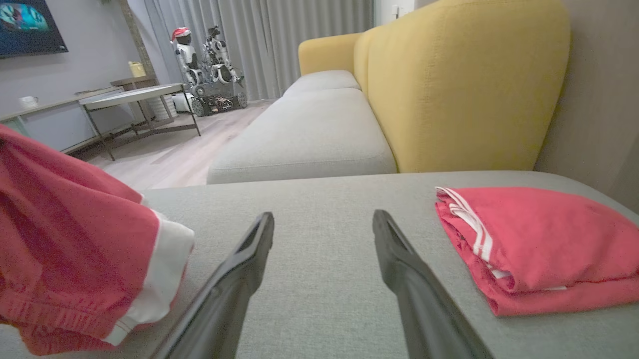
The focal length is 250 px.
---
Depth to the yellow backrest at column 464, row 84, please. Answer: Approximately 49.3 cm
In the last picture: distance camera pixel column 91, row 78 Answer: Approximately 242.4 cm
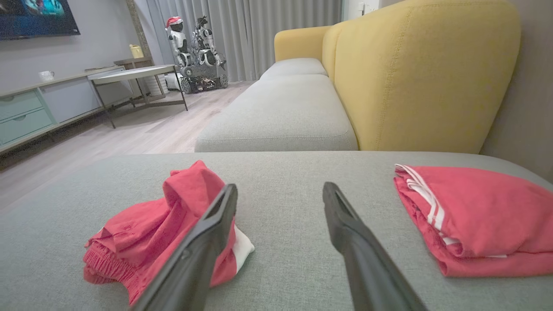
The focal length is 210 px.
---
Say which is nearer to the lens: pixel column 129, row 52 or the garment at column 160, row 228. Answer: The garment at column 160, row 228
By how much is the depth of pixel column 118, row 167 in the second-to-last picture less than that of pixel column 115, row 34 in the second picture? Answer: 87.3 cm
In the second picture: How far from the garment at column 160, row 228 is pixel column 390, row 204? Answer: Approximately 30.4 cm
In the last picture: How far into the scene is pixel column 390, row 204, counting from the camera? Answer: Approximately 31.3 cm
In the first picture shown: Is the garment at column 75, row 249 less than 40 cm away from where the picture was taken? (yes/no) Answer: Yes
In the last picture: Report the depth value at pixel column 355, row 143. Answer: Approximately 69.2 cm
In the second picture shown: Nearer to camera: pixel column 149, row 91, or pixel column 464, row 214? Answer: Pixel column 464, row 214
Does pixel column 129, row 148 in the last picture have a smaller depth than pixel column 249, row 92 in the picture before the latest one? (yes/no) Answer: Yes
